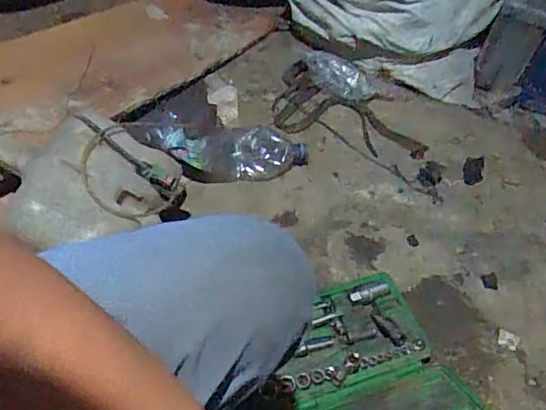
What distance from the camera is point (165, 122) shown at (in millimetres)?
883

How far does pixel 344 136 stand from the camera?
3.416ft

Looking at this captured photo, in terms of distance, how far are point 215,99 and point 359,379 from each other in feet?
2.130

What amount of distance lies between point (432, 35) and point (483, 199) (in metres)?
0.414

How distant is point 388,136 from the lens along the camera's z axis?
1.062 m

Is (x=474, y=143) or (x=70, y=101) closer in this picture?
(x=70, y=101)

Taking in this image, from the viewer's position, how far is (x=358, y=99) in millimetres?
1121

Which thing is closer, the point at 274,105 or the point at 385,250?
the point at 385,250

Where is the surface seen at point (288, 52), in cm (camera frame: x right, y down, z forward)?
(3.4, -34.7, 116.5)

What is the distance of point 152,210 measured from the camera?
0.771 meters

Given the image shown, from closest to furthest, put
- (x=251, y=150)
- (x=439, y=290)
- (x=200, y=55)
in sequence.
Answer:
1. (x=439, y=290)
2. (x=251, y=150)
3. (x=200, y=55)

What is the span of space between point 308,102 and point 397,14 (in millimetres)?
267

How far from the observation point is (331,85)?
3.685ft

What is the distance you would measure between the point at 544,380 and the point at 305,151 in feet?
1.794

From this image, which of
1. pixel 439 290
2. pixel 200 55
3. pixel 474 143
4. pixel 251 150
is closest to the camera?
pixel 439 290

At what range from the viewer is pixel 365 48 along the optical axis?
44.92 inches

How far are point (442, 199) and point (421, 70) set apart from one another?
0.363 metres

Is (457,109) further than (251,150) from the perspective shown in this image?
Yes

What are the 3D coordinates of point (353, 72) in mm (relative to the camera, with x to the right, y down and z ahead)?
(179, -293, 1134)

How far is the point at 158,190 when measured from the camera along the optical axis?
0.780m

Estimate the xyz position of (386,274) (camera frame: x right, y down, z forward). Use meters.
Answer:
(0.184, 0.113, 0.828)

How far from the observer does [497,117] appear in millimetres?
1173

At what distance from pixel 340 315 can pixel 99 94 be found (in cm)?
58.5
